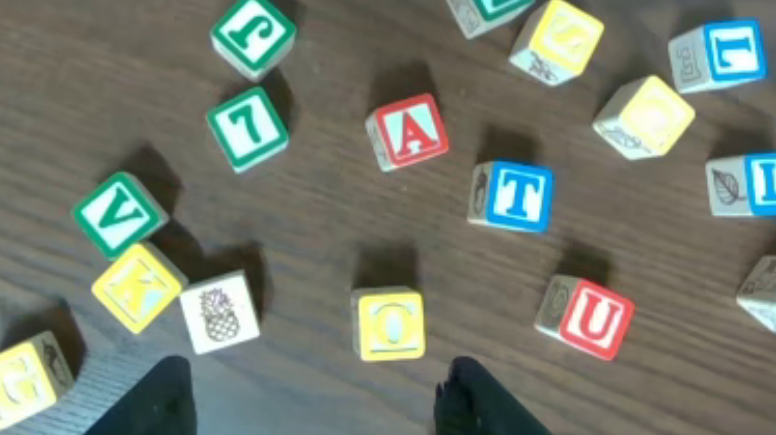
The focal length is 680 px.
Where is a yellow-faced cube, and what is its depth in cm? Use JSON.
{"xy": [137, 284], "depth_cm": 30.5}
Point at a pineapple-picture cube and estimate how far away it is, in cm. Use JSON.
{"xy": [216, 303], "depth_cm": 30.6}
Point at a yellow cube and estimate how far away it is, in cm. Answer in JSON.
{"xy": [563, 32], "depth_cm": 33.1}
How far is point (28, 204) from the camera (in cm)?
33.4
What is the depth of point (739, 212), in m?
0.34
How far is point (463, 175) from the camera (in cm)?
35.2
